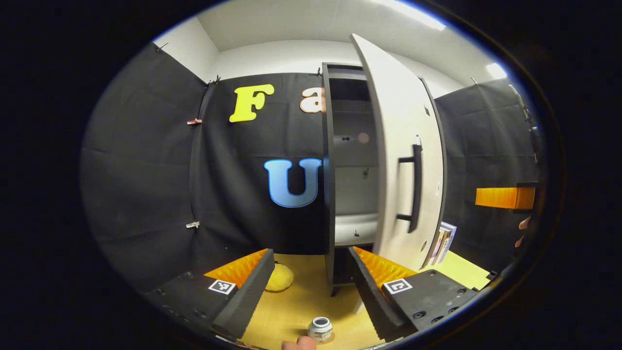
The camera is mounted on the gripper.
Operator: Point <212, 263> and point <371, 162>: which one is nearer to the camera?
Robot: point <371, 162>
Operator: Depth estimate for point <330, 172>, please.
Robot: 0.38 metres
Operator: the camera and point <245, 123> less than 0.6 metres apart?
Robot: no
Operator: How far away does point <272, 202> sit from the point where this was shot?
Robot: 0.85 metres
